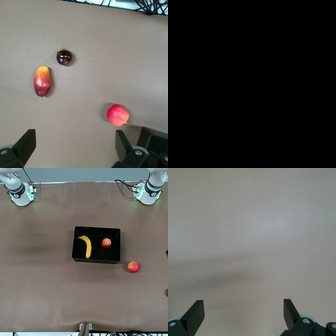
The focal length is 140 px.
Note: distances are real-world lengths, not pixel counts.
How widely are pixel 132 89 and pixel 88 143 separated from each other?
0.929ft

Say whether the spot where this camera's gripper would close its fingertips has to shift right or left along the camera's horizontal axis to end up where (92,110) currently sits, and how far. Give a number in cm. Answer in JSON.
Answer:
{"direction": "right", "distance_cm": 4.7}

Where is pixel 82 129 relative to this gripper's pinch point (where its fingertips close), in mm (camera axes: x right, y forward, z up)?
(4, 397, -123)

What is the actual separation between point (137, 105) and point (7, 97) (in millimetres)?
555

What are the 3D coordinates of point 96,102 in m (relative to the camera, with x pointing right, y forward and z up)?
(0.051, 0.552, -0.075)

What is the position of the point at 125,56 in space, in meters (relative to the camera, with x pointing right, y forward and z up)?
(0.162, 0.535, 0.110)

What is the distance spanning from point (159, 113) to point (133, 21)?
1.220 feet

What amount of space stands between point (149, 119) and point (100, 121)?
19.2 centimetres

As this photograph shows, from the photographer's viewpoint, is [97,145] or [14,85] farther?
[14,85]

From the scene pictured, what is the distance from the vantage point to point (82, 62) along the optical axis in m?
0.56

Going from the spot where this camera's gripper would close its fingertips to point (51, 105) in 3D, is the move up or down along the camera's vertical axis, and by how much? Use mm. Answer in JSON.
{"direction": "down", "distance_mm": 29}

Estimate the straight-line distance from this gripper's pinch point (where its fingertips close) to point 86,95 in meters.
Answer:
0.39

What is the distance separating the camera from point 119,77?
53.9 centimetres

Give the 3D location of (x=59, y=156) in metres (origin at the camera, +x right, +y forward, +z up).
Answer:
(-0.103, 0.574, -0.313)

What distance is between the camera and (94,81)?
0.55 metres

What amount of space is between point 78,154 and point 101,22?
548mm

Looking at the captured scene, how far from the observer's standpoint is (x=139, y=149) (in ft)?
0.36

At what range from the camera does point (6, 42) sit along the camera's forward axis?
0.59 m

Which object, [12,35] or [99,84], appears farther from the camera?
[12,35]

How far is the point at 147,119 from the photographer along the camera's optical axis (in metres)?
0.53

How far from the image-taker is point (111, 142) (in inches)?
21.57

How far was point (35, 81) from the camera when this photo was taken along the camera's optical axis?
525 mm

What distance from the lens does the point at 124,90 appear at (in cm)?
53.8

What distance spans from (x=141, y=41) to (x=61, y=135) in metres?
0.50

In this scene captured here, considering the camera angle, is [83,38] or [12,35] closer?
[83,38]
